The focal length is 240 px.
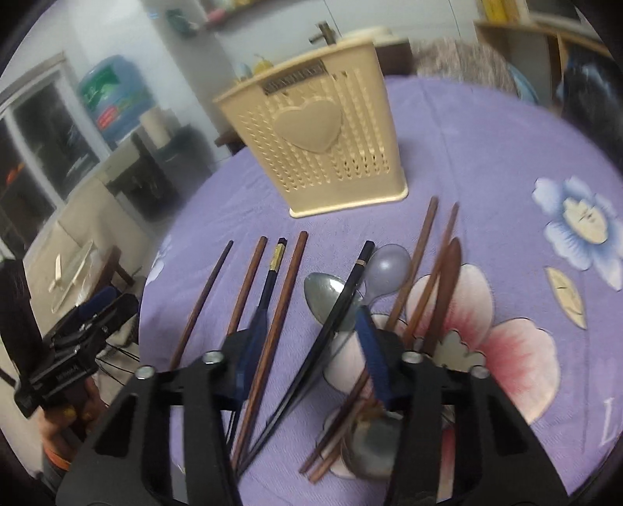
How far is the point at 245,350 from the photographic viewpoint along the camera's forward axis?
8.3cm

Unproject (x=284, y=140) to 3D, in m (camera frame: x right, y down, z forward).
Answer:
(-0.024, -0.097, 0.193)

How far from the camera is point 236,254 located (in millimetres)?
268

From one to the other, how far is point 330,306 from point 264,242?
12.2 centimetres

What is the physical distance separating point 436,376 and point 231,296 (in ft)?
0.677

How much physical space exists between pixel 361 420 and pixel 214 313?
0.175 meters

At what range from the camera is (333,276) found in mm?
185

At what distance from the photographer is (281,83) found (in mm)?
148

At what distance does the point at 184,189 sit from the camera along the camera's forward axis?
90.3 cm

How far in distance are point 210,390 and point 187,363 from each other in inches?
6.92

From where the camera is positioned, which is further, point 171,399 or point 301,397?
point 301,397

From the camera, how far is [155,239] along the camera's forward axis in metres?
1.062

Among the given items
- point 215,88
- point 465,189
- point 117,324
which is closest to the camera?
point 117,324

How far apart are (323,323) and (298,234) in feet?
0.359

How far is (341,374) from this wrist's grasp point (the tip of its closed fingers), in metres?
0.051

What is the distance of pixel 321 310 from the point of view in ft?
0.559

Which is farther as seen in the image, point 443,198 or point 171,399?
point 443,198

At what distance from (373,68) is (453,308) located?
178 millimetres

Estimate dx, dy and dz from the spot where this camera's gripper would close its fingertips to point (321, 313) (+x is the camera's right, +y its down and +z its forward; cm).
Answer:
(0.5, 0.8, 4.1)

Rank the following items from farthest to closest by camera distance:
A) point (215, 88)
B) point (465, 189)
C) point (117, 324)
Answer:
1. point (215, 88)
2. point (465, 189)
3. point (117, 324)

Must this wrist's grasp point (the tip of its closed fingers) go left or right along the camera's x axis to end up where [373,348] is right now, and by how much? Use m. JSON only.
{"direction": "right", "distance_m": 0.023}

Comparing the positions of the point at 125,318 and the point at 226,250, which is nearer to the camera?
the point at 125,318

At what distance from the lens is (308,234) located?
9.50 inches

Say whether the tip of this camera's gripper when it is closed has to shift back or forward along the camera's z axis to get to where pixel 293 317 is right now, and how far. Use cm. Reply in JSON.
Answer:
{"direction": "forward", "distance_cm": 5.9}

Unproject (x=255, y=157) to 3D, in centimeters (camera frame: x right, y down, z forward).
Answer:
(-5.4, -9.0, 21.2)

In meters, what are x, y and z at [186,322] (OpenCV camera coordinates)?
(-0.139, 0.078, 0.231)

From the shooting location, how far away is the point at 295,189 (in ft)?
0.789
